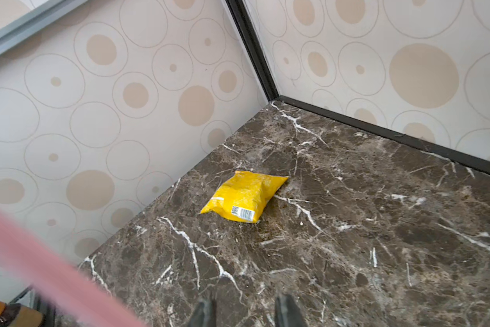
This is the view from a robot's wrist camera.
<question>Estimate how much forward motion is left before the fingertips draw even with the yellow packet near <239, 200>.
A) 31.8 centimeters
B) 15.8 centimeters</question>
<answer>A</answer>
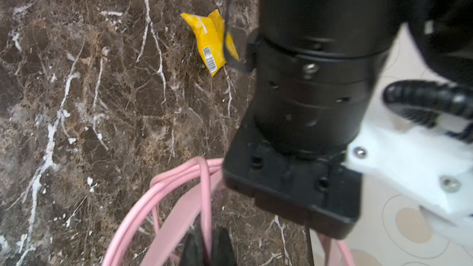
<question>Estimate how much forward motion is left before the fingertips draw even with the yellow packet near <206, 26>.
A) 44.8 centimeters
B) 29.5 centimeters
C) 68.2 centimeters</question>
<answer>A</answer>
